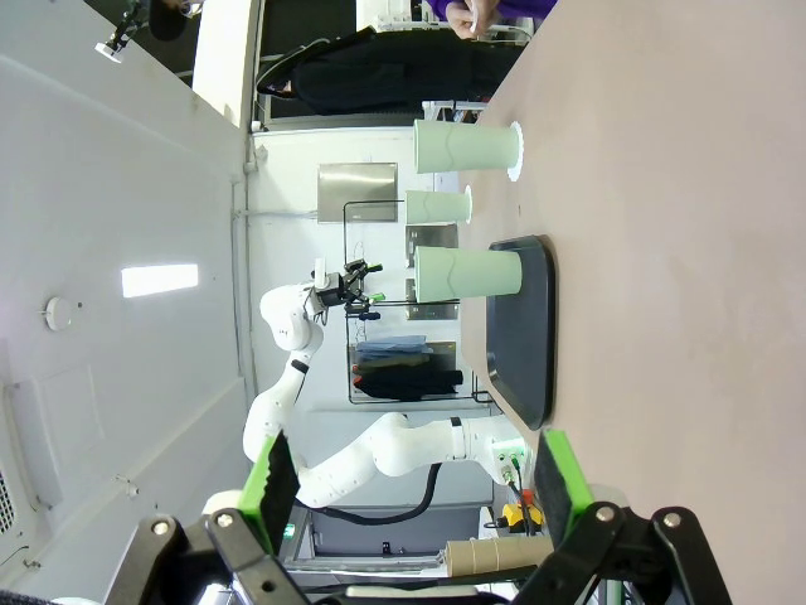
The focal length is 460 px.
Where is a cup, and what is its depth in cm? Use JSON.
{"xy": [451, 274], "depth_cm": 65.9}
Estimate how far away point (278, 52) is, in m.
3.776
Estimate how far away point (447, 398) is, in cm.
445.5
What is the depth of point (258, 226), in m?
4.292
